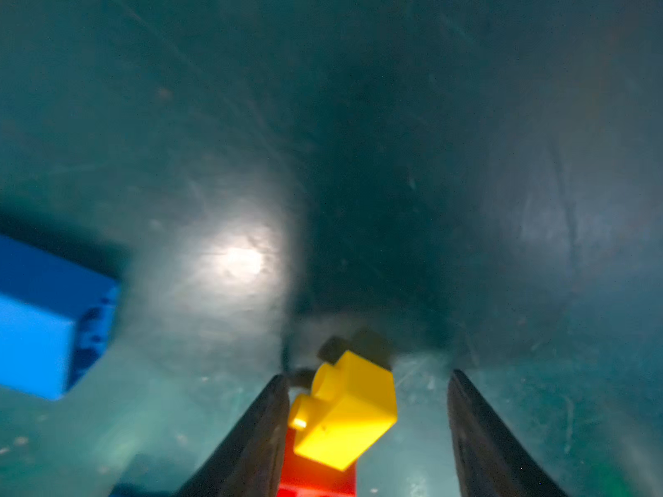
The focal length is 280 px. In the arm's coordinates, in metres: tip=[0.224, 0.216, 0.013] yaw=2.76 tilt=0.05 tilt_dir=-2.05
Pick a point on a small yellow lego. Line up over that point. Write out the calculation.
Small yellow lego: pixel (339, 418)
Going straight down, the gripper lands at: (357, 392)
Error right in the image ≈ -0.005 m
Error up in the image ≈ 0.005 m (measured parallel to the ground, though from here the point appears below the landing spot)
Image right, in the arm's axes = (cos(yaw), sin(yaw)) = (cos(2.76), sin(2.76)) = (-0.928, 0.372)
Image up, in the arm's axes = (-sin(yaw), cos(yaw)) = (-0.372, -0.928)
Move = error right · image right + error up · image up = -0.005 · (-0.928, 0.372) + 0.005 · (-0.372, -0.928) = (0.003, -0.007) m
Target = tip + move = (0.224, 0.216) + (0.003, -0.007) = (0.227, 0.209) m
Length of the move = √(0.003² + (-0.007)²) = 0.008 m
Lined up to begin with (within 0.02 m)? 0.008 < 0.02, so yes
